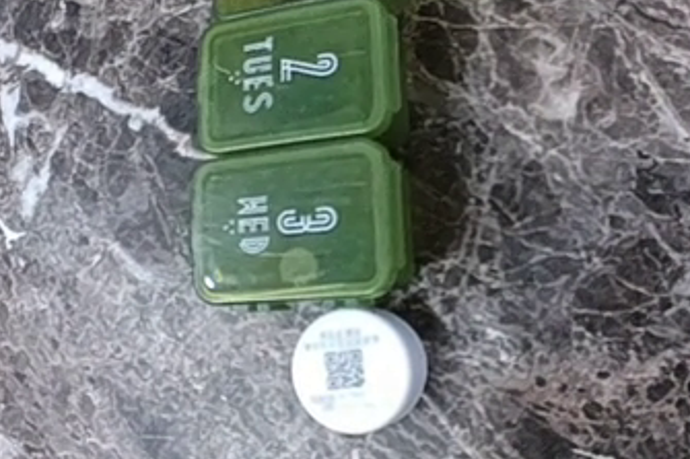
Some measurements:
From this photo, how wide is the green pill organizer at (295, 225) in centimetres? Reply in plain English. The width across the green pill organizer at (295, 225) works out to 2.8 cm.
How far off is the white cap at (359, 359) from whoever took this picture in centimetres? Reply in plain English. Looking through the camera, the white cap at (359, 359) is about 13.6 cm away.
